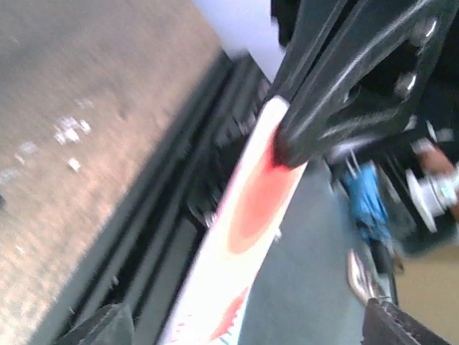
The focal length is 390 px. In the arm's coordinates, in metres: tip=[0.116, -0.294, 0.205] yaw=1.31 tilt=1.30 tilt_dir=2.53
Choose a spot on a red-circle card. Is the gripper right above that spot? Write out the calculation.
Red-circle card: at (236, 244)
Where the gripper would land: below the picture
Offset right in the picture ≈ 0.007 m
Offset up in the picture ≈ 0.030 m
Picture right, in the arm's axes = (cos(yaw), sin(yaw)) = (cos(1.31), sin(1.31)) = (0.258, 0.966)
Picture up, in the arm's axes = (-sin(yaw), cos(yaw)) = (-0.966, 0.258)
Move = offset right × picture right + offset up × picture up = 0.007 × (0.258, 0.966) + 0.030 × (-0.966, 0.258) = (-0.027, 0.015) m
Target = tip + move = (0.116, -0.294) + (-0.027, 0.015) = (0.089, -0.279) m
Distance to move = √((-0.027)² + 0.015²) = 0.031 m
Lined up (within 0.02 m)? 0.031 ≥ 0.02, so no
